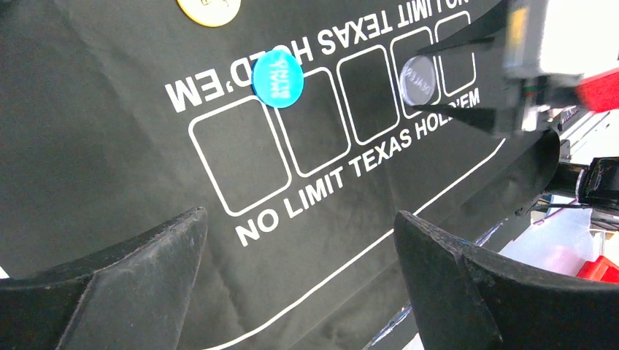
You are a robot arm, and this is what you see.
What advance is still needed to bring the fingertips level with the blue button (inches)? 6.5
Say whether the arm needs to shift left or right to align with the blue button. left
